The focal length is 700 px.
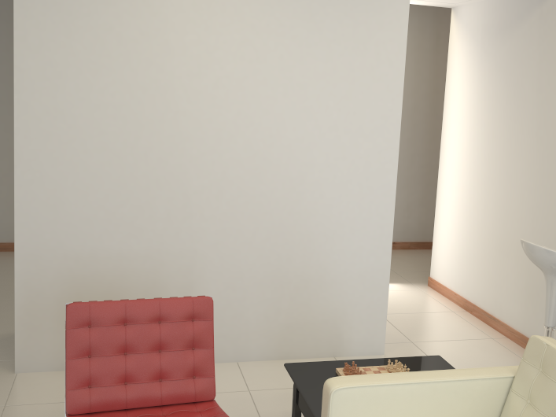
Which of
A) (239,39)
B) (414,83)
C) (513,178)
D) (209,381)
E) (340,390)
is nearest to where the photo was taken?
(340,390)

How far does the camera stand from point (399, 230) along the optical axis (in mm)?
8675

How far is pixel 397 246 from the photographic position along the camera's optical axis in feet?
28.5

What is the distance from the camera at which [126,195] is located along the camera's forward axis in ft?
14.8

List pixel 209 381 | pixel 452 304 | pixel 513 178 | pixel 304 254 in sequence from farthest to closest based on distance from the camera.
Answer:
pixel 452 304 > pixel 513 178 > pixel 304 254 > pixel 209 381

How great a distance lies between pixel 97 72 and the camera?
4.33 metres

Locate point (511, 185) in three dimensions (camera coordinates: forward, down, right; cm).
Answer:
(552, -19, 189)

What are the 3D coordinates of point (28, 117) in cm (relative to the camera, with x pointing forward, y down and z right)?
(430, -55, -150)

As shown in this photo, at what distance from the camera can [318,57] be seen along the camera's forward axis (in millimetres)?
4607

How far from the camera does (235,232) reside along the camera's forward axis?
4.68 metres

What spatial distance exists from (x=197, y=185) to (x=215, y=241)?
39 centimetres

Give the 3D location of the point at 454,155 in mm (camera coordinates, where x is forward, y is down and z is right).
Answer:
(6495, -503, 1676)

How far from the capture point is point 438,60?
8413 millimetres

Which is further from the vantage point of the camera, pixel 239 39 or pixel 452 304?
pixel 452 304

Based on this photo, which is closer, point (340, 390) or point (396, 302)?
point (340, 390)

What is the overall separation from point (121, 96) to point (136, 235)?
888mm

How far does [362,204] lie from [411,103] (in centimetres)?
394

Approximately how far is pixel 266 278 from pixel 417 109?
4.42 metres

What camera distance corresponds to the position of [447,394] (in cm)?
278

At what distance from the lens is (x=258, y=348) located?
15.9 ft

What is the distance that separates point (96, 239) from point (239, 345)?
1201mm

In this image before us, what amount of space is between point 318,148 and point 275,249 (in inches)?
29.4
